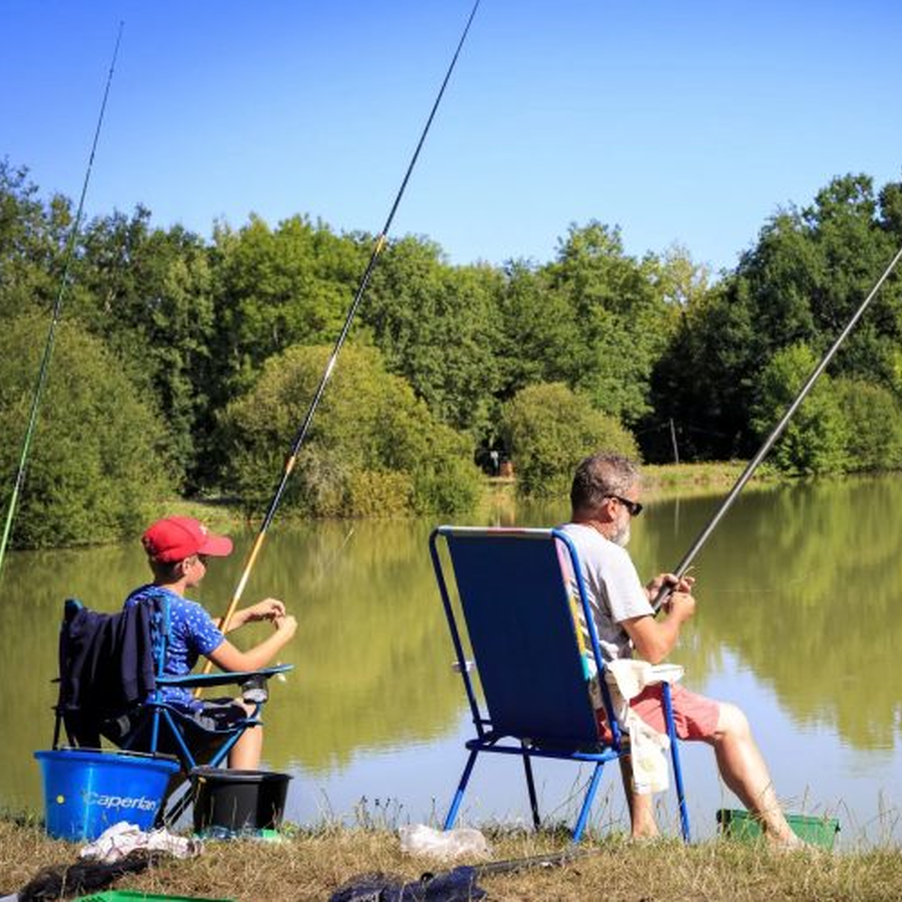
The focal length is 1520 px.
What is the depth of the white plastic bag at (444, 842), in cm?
353.5
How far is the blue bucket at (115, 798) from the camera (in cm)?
382.6
